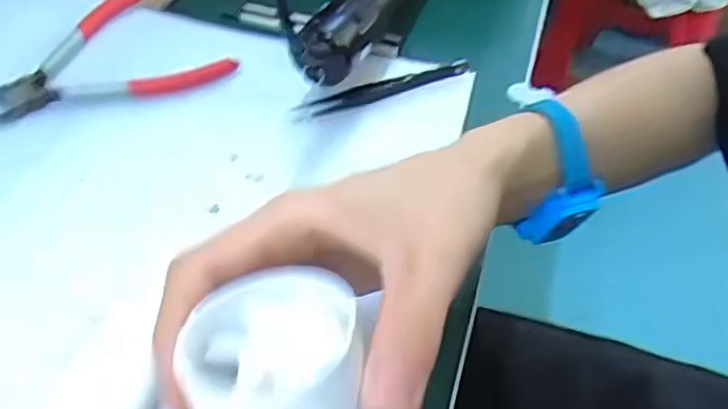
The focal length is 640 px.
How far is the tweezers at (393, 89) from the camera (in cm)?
39.5
